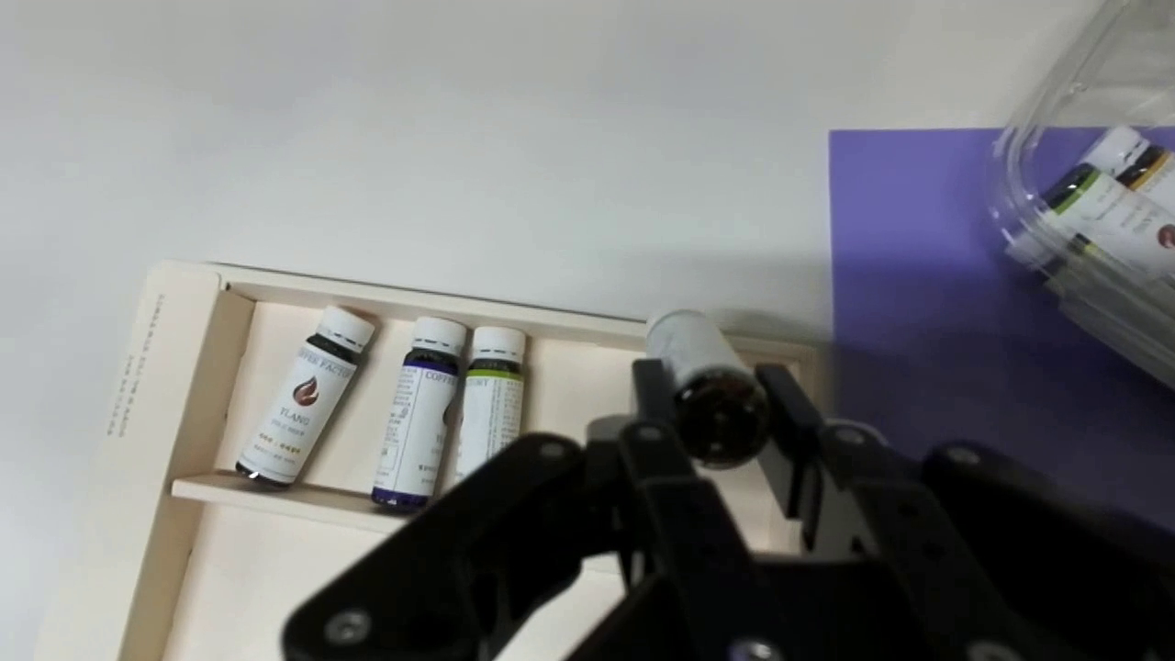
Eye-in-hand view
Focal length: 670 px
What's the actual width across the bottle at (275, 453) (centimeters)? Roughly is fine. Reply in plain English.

A gripper closing on the bottle at (275, 453) needs an opening of about 2 centimeters.

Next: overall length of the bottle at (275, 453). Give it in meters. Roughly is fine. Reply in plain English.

Tip to tip, the bottle at (275, 453) measures about 0.08 meters.

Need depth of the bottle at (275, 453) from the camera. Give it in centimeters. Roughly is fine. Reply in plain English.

The bottle at (275, 453) has a depth from the camera of 27 centimeters.

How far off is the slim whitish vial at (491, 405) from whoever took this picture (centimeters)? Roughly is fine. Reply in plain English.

Relative to the camera, the slim whitish vial at (491, 405) sits at a depth of 27 centimeters.

